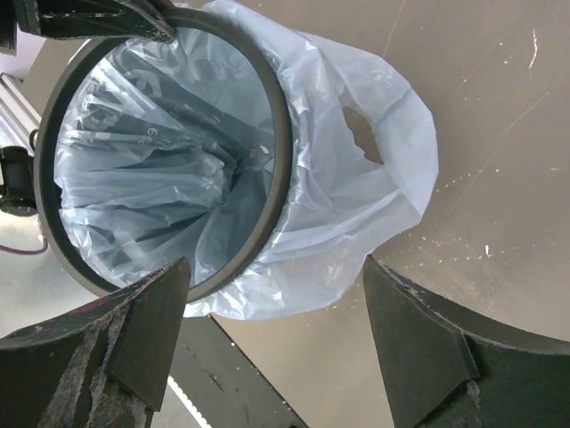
left or right from the jaws to the trash bag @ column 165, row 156 = Left.
fingers to the trash bag forward along the tool axis = 17.6 centimetres.
